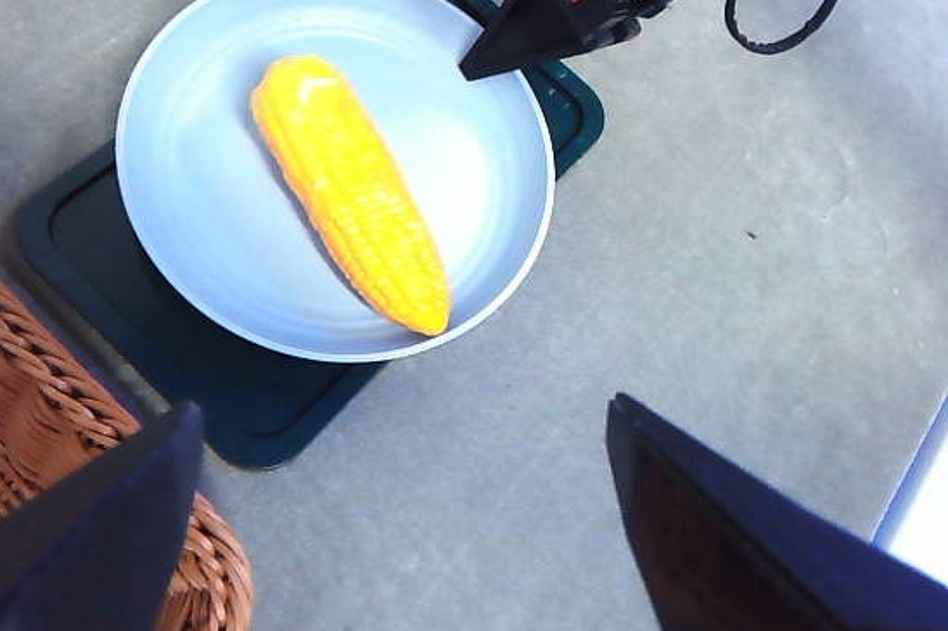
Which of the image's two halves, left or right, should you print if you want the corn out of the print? right
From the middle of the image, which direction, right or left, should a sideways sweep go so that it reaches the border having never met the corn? right
